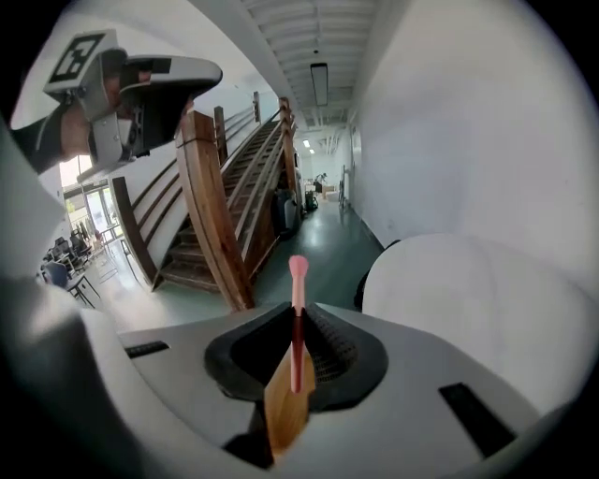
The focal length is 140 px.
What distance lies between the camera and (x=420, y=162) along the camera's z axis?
2.300 ft

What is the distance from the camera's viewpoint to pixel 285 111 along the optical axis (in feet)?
6.970

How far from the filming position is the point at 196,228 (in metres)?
0.708

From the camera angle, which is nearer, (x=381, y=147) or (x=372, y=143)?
(x=381, y=147)

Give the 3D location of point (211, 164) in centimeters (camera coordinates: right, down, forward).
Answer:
(-44.0, -36.9, 62.6)

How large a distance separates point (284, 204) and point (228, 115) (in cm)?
319.7

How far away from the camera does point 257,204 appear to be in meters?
1.621

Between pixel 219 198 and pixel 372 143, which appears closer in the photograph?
pixel 219 198

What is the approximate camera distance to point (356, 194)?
3147 mm

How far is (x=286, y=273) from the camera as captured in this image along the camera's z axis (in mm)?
1594

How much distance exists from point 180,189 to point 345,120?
4.352 meters

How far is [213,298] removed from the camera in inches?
48.32

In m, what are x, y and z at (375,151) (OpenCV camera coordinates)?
(1.031, -1.106, 1.560)

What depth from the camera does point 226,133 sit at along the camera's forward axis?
9.430 feet

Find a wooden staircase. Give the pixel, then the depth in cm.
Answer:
(216, 216), 70.3 cm

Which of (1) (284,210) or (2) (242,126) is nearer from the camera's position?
(1) (284,210)

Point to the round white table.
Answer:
(468, 300)

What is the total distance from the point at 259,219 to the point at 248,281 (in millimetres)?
784

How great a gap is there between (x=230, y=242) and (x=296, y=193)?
2170 mm
